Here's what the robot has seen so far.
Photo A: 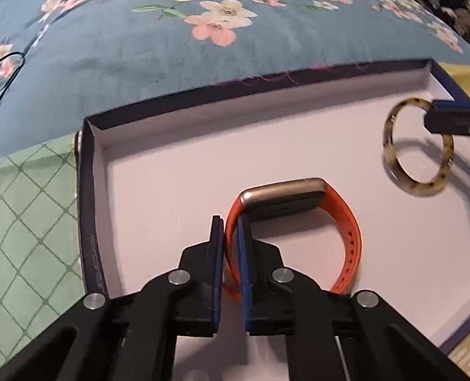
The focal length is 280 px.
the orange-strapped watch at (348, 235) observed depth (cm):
13.6
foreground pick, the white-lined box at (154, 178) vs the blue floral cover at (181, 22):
white-lined box
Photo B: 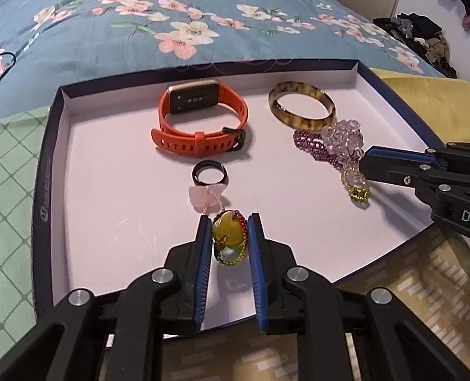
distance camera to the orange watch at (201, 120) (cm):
20.9
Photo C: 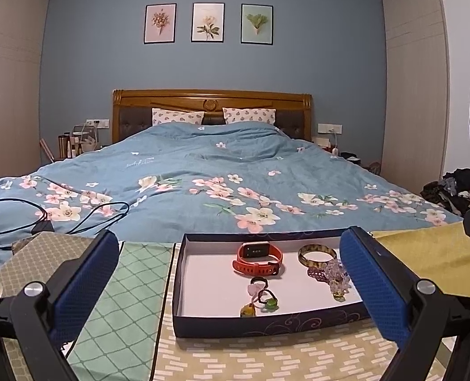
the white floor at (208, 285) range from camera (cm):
34.3
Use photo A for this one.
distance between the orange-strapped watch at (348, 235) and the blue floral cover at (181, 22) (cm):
35.3
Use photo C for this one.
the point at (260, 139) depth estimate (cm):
197.1
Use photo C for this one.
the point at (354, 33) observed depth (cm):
222.2
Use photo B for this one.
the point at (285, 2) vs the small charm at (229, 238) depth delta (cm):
63.6
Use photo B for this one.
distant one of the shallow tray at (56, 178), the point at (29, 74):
point at (29, 74)
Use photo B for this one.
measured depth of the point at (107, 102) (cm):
19.6
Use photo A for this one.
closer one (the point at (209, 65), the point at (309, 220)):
point at (309, 220)
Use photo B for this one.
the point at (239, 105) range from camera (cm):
20.2
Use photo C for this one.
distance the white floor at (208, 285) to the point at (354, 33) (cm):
279.3
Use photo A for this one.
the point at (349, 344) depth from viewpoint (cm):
6.5
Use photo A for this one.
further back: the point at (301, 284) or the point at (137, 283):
point at (137, 283)
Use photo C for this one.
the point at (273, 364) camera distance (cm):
22.1
